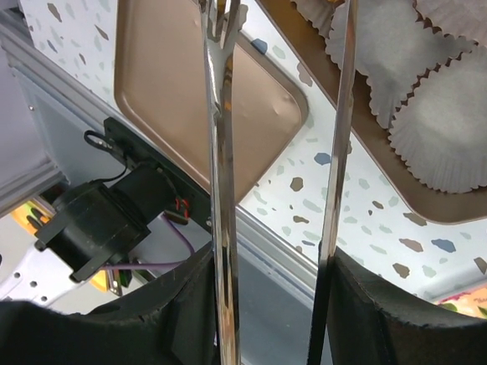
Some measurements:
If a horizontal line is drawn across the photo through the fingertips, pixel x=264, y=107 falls above it.
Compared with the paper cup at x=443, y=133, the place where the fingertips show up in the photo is lower.
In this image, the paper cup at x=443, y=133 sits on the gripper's right.
